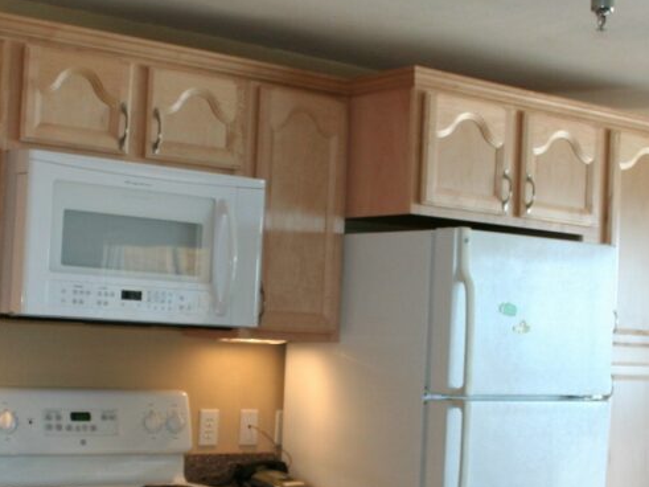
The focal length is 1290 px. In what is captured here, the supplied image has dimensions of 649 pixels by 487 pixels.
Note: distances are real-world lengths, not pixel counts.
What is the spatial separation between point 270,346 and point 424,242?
73 cm

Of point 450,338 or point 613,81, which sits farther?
point 613,81

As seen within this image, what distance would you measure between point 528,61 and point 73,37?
5.03 ft

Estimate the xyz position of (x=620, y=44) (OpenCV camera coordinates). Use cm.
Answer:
(87, -58, 389)

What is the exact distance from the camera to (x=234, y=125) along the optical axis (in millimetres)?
3712

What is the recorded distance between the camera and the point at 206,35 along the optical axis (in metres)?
4.02

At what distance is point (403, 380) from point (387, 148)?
0.69 m

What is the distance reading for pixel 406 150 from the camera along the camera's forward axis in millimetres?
3812

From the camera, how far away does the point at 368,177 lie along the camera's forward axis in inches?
155

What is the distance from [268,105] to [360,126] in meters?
0.33

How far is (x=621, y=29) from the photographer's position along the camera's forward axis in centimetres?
371

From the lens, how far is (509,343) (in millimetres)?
3793

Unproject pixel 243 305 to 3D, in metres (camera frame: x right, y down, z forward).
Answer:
(-0.23, 0.18, 3.66)

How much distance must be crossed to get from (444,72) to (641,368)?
1.25 meters

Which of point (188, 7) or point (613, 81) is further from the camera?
point (613, 81)

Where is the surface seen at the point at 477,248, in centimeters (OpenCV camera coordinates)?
(44, 1, 371)

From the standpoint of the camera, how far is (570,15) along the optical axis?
11.7ft

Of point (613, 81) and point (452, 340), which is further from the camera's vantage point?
point (613, 81)

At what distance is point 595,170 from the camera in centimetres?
429

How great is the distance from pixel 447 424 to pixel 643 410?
3.50 ft

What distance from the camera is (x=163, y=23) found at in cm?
389
